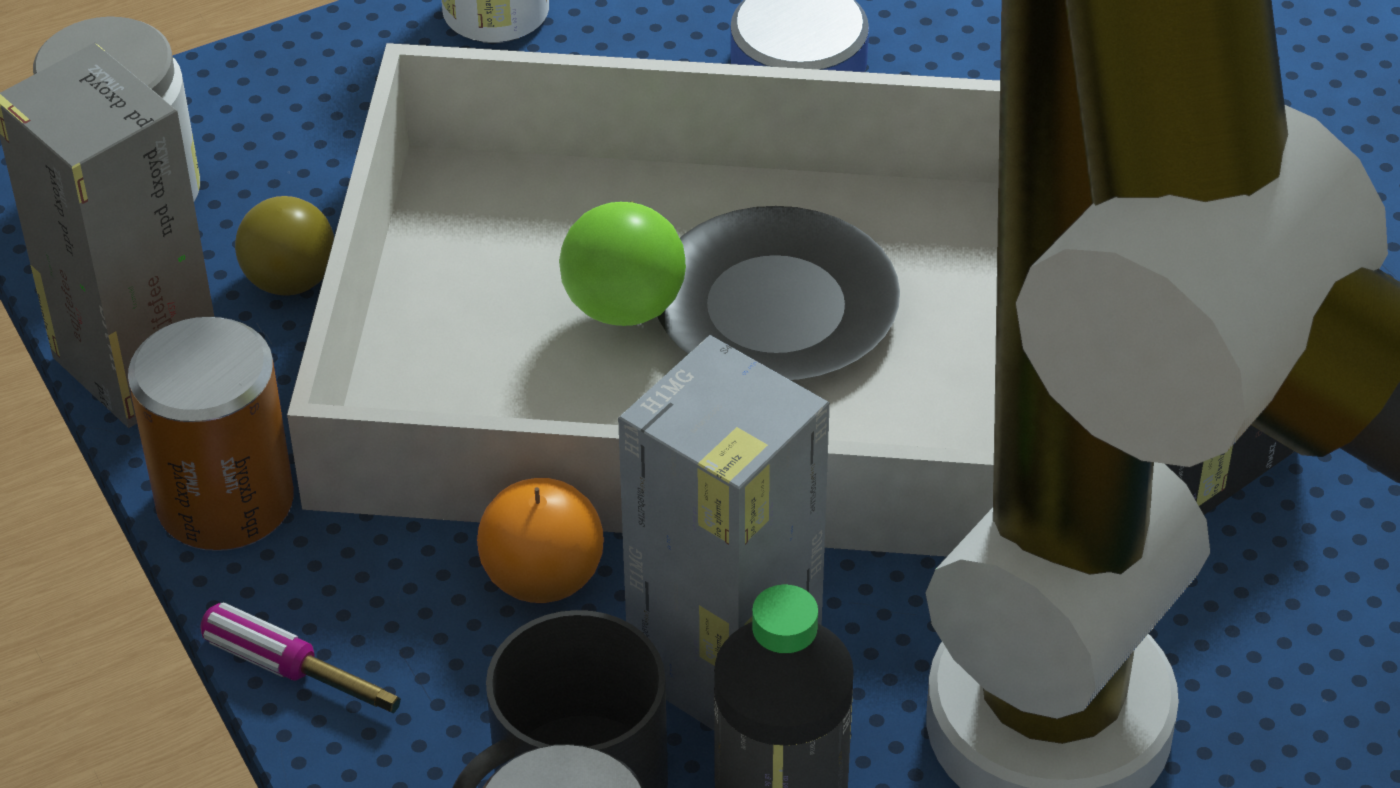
**Question:** Which object, pixel [625, 404] or pixel [1021, 169], has more distance to the camera?
**Answer:** pixel [625, 404]

**Question:** Which object, the box near [103, 215] or the can near [800, 34], has more distance to the camera?
**Answer:** the can

**Question:** Which object, pixel [765, 767] or the plate near [784, 289], has more distance to the camera?
**Answer:** the plate near [784, 289]

